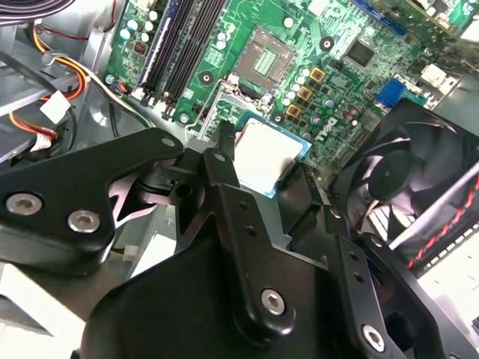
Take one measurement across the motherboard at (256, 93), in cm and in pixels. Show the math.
Real size ≈ 26.9 cm
Opposite edges: (120, 93), (443, 93)
Size in pixels = 443 − 120 = 323 px
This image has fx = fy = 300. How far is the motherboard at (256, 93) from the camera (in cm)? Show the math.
Distance from the camera = focal length × real size / size in pixels = 300 × 26.9 / 323 = 25.0 cm
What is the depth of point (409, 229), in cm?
16.2
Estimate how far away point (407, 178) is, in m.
0.182
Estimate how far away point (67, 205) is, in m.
0.067
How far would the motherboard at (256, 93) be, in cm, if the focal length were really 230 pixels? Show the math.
Distance from the camera = focal length × real size / size in pixels = 230 × 26.9 / 323 = 19.2 cm
